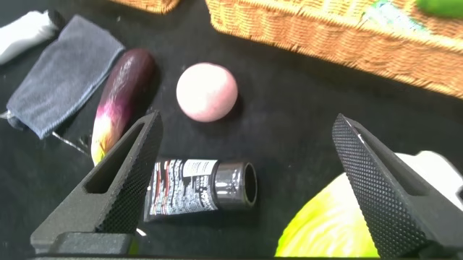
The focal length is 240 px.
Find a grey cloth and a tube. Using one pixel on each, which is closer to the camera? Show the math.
Grey cloth: pixel (69, 71), depth: about 33.6 cm
Tube: pixel (195, 185), depth: about 23.0 cm
Comparison: 23.0 < 33.6
Answer: tube
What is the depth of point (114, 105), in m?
0.286
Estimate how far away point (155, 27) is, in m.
0.350
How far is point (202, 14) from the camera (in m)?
0.337
